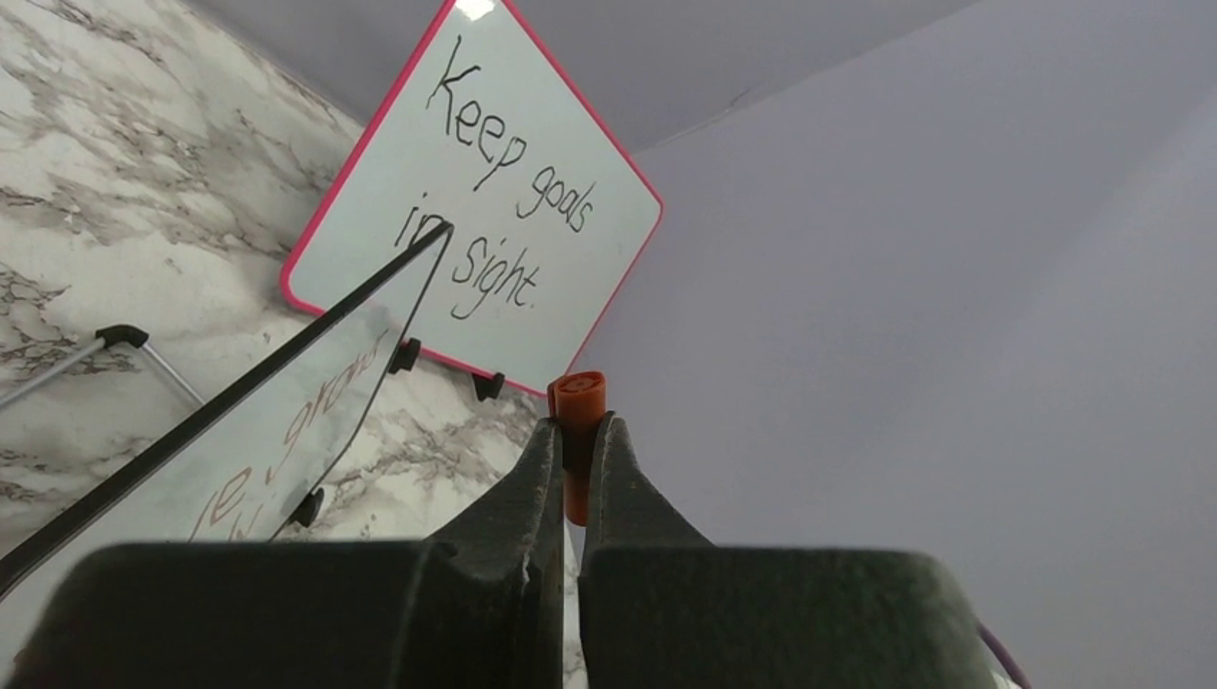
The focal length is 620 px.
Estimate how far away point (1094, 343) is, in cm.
68.3
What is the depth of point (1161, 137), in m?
0.687
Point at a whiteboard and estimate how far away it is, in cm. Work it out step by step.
Location: (488, 154)
Opposite edges: (414, 334), (569, 82)
Apparent size = sqrt((569 - 414)^2 + (334 - 82)^2) = 296 px
Physical size ≈ 28.2 cm
Distance = focal length * physical size / apparent size = 620 * 28.2 / 296 = 59.1 cm
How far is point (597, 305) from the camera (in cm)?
80.4
